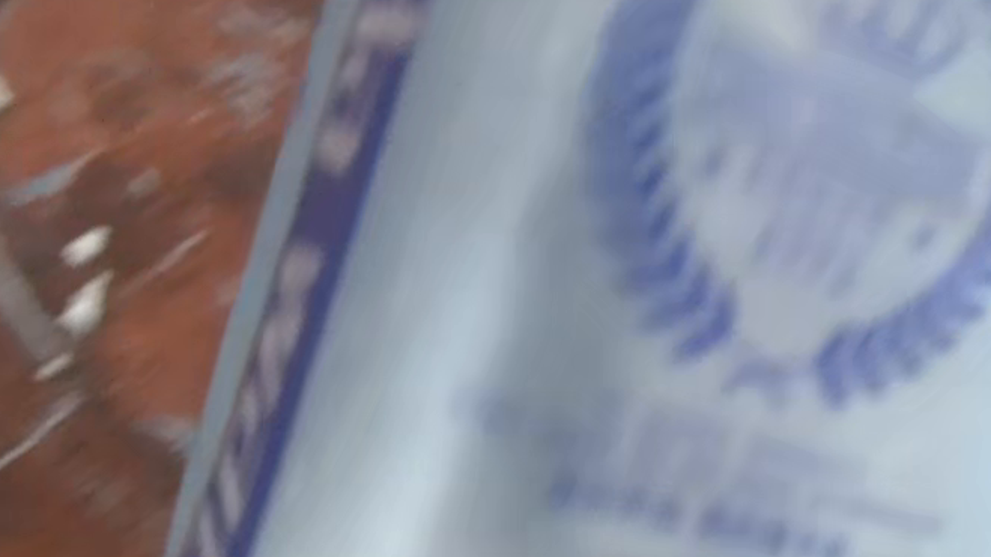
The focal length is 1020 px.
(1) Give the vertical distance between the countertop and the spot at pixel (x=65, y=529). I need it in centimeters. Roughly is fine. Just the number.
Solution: 0
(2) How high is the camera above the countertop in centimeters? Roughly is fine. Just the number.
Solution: 10
